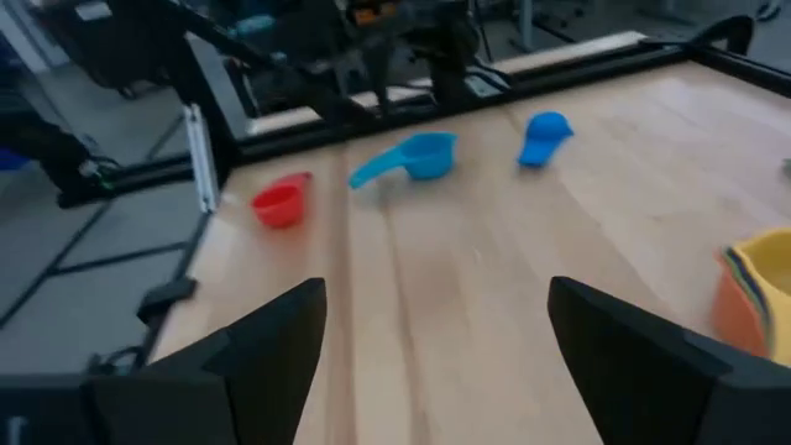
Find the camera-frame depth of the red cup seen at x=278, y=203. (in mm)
473

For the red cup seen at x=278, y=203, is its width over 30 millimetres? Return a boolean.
true

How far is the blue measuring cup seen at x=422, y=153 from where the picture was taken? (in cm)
49.0

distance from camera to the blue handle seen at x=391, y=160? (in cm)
47.4

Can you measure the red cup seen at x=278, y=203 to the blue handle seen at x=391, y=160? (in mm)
143

